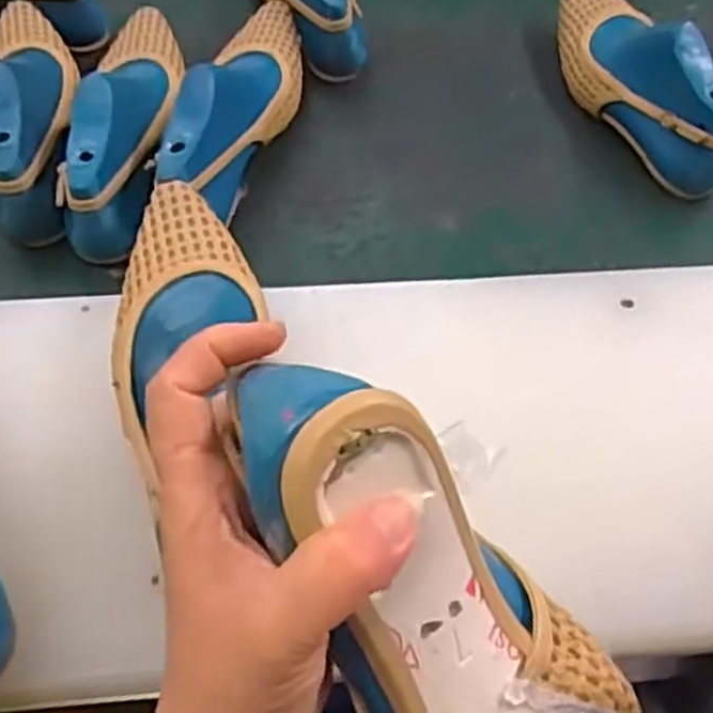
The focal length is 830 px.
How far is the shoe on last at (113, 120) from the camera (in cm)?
62.5
